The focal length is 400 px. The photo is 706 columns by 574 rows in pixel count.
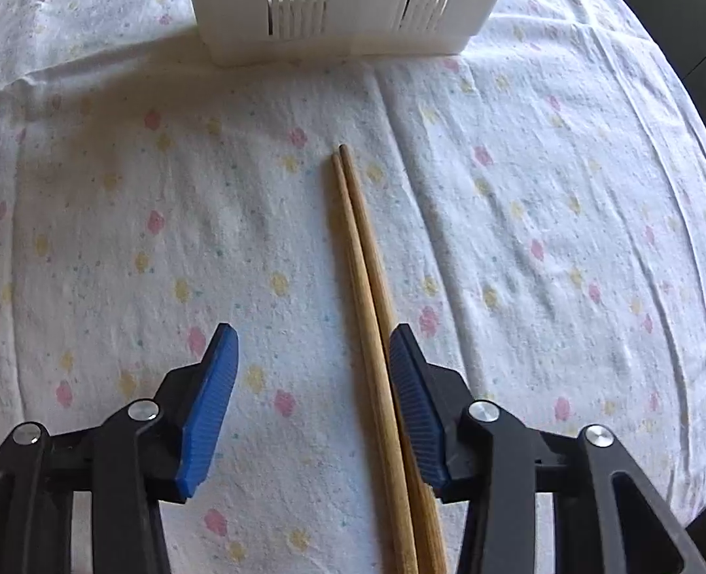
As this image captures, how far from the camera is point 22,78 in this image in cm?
14.1

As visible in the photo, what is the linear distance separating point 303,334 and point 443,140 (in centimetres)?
10.3

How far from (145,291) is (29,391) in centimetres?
6.9

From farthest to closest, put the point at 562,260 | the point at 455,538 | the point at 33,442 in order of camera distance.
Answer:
the point at 562,260
the point at 455,538
the point at 33,442

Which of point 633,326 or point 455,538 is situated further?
point 633,326

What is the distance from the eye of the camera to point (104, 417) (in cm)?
12.5

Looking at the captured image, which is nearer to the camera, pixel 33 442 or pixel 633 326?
pixel 33 442

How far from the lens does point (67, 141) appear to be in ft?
0.46

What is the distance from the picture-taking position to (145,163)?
145 millimetres

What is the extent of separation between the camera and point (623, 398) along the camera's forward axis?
158 mm

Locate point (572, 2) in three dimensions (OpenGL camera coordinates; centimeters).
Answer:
(17.4, 20.3, -21.3)

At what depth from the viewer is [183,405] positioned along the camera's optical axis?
3.19 inches

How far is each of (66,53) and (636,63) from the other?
0.38 metres

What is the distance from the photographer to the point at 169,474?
0.07m

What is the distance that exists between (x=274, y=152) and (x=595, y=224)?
157 millimetres

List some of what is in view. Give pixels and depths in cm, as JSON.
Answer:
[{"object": "worktop", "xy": [53, 213], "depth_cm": 13.5}]

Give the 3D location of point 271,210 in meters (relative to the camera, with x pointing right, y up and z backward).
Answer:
(-0.031, 0.029, -0.150)

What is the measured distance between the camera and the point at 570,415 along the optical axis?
153 millimetres
